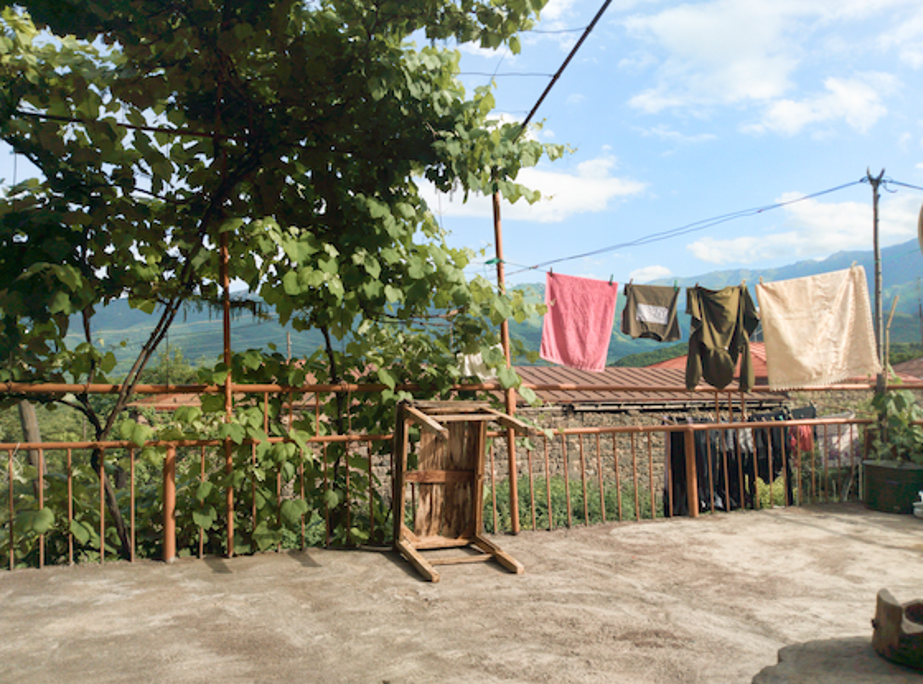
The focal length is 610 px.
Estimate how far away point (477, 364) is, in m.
4.70
